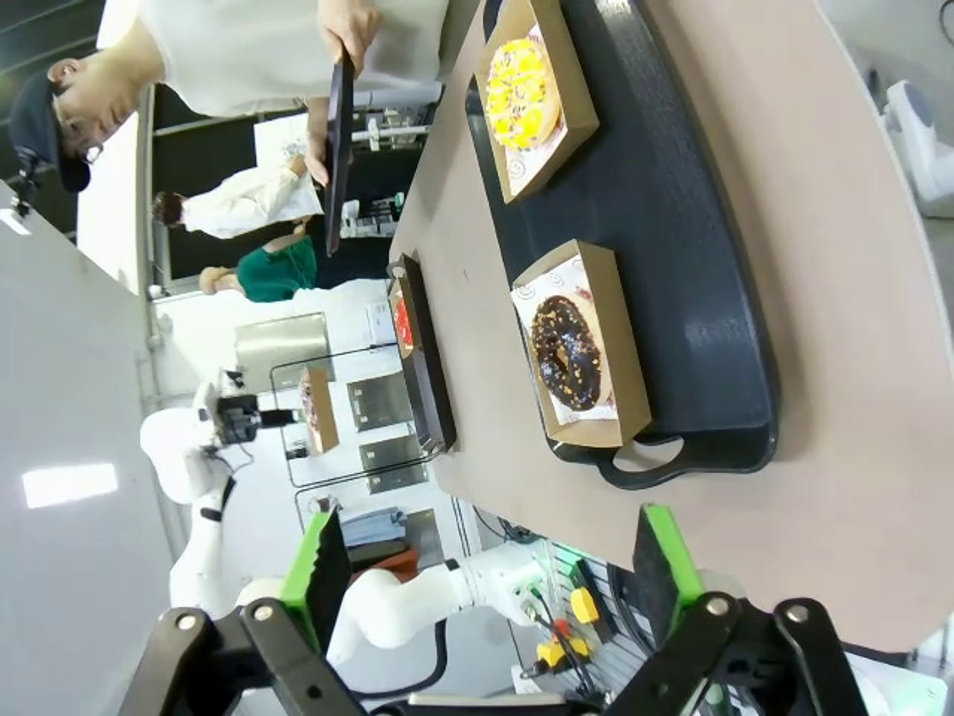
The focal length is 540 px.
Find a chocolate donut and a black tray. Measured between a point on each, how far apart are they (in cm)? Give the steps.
Chocolate donut: pixel (561, 336), depth ~ 41.2 cm
Black tray: pixel (637, 190), depth ~ 33.4 cm
Gap in the image plane ~ 10.2 cm
Depth gap = 41.2 - 33.4 = 7.8 cm
Total distance = sqrt(gap in the image plane**2 + depth gap**2) = sqrt(10.2**2 + 7.8**2) = 12.8 cm
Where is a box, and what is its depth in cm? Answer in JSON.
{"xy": [594, 433], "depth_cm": 40.4}
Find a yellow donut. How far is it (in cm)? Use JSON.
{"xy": [522, 88], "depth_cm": 37.3}
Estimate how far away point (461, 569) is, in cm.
107.0
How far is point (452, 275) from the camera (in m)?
0.798
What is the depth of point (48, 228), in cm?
215.2
